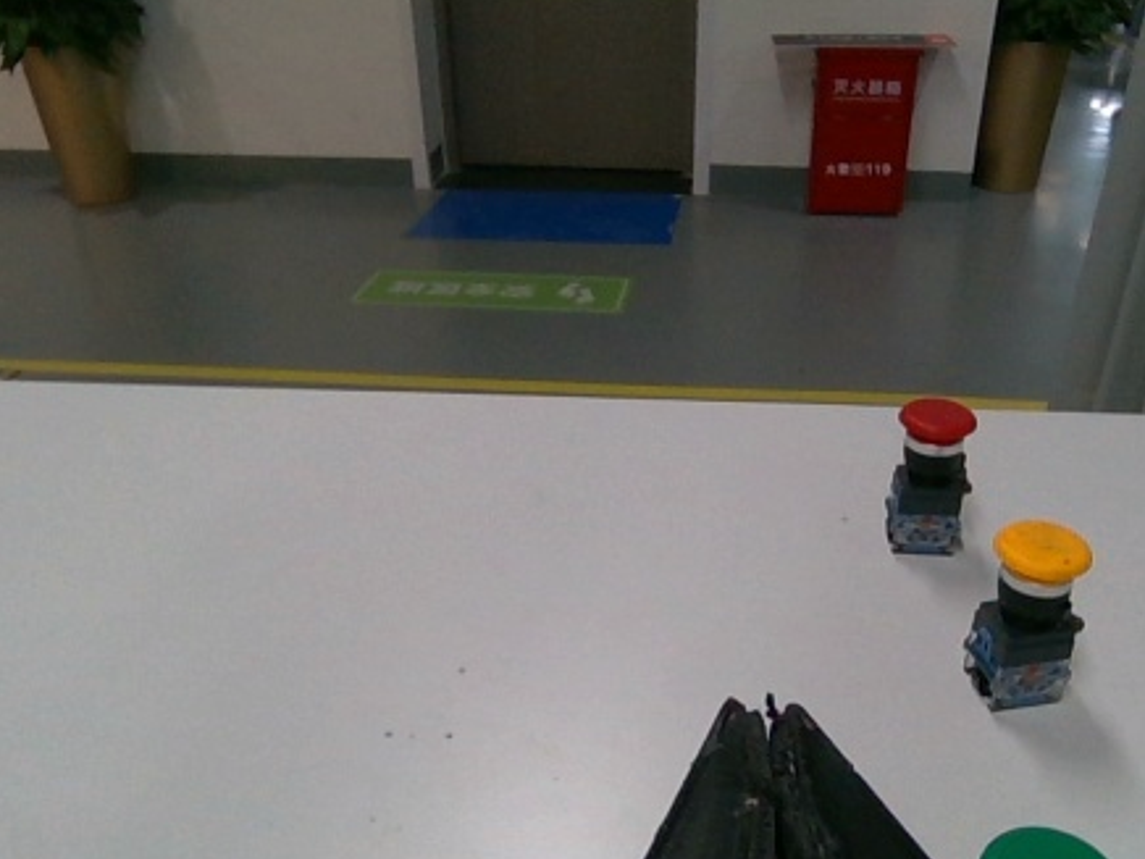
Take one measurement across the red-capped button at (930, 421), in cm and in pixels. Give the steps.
Real span: about 3.7 cm
Endpoints: (902, 421), (975, 421)
Span in pixels = 975 - 902 = 73 px
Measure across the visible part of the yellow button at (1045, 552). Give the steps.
Real span: about 3.7 cm
Endpoints: (996, 552), (1091, 552)
Span in pixels = 1091 - 996 = 95 px
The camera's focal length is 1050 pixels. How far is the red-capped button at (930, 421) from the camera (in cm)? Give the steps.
Distance = focal length * real span / span in pixels = 1050 * 3.7 / 73 = 53.2 cm
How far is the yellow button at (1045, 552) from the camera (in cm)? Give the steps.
Distance = focal length * real span / span in pixels = 1050 * 3.7 / 95 = 40.9 cm
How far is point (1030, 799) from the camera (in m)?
0.40
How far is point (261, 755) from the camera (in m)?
0.42
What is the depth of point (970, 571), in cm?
52.8
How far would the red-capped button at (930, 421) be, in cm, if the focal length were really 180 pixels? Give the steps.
Distance = focal length * real span / span in pixels = 180 * 3.7 / 73 = 9.1 cm
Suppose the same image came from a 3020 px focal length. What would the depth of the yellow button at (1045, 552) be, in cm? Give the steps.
Distance = focal length * real span / span in pixels = 3020 * 3.7 / 95 = 117.6 cm
